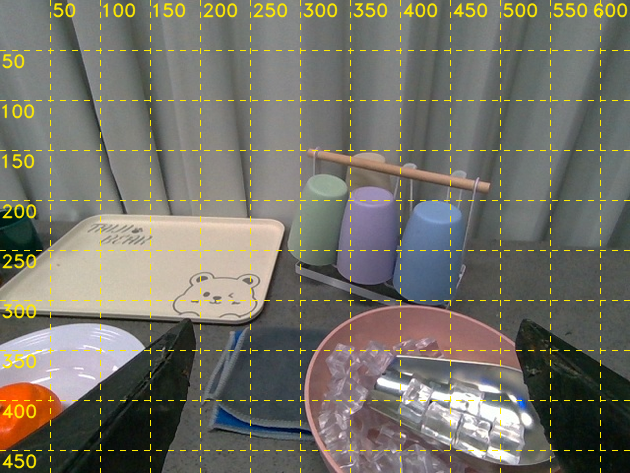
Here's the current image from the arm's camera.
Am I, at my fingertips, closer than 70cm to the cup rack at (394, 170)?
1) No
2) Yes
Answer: 2)
